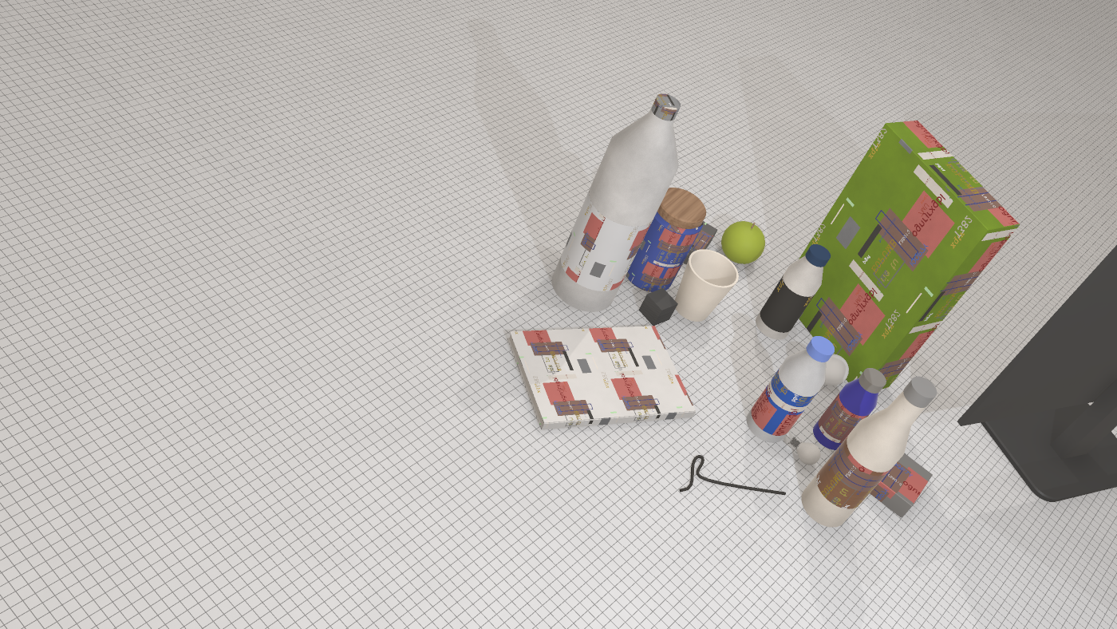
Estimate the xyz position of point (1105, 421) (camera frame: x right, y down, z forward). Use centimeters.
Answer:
(73.3, 14.4, 146.2)

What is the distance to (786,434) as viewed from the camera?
1380 mm

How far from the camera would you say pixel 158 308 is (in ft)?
4.012

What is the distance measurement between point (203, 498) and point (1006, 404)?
37.26 inches

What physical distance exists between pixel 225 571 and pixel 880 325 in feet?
2.862

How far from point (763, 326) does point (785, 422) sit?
0.201 m

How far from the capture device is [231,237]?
1332 millimetres

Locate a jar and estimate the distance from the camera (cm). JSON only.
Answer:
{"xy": [667, 240], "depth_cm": 143.0}

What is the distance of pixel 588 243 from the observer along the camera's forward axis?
4.477ft

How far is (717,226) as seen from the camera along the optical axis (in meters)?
1.656

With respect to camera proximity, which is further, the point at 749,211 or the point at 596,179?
the point at 749,211

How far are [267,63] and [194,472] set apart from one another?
724mm

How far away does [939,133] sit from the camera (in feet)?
6.831

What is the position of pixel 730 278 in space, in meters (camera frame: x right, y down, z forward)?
(0.232, -0.048, 1.471)

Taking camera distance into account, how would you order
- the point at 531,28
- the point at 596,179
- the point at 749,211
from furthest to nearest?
the point at 531,28 > the point at 749,211 > the point at 596,179

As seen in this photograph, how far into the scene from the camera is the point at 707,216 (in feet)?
5.463

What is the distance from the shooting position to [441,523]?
3.754ft
